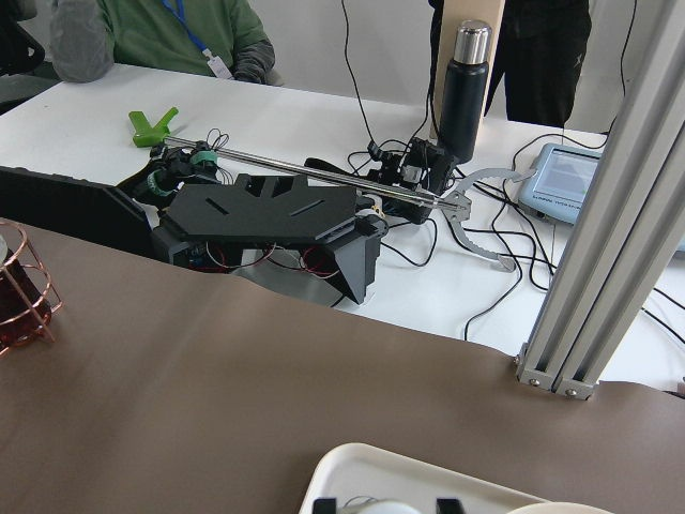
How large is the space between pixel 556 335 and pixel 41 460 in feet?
1.49

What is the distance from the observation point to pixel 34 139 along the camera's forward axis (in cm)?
103.7

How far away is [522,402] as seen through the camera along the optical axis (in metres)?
0.46

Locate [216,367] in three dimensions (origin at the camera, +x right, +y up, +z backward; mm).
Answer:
(-126, -112, -491)

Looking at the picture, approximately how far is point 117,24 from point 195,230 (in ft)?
3.35

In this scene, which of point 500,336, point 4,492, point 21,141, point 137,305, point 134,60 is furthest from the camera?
point 134,60

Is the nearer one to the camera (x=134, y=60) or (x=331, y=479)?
(x=331, y=479)

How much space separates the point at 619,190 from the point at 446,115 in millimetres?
609

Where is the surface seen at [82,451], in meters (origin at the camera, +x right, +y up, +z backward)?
(-0.228, -0.171, -0.431)

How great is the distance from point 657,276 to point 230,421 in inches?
14.36

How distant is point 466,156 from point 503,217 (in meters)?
0.17

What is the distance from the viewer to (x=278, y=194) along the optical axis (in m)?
0.68

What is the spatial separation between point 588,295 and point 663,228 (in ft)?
0.25

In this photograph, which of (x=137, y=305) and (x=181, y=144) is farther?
(x=181, y=144)

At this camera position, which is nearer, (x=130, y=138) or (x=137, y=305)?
(x=137, y=305)

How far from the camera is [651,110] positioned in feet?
0.92

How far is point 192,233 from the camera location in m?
0.60

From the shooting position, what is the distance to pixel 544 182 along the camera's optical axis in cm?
84.1

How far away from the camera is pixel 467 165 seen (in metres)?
0.94

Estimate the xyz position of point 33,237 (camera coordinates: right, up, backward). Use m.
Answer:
(-0.404, 0.024, -0.643)

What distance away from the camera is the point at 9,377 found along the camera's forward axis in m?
0.49

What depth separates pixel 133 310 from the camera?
0.55 meters

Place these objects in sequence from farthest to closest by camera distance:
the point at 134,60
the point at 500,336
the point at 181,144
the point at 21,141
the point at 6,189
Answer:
1. the point at 134,60
2. the point at 21,141
3. the point at 181,144
4. the point at 6,189
5. the point at 500,336
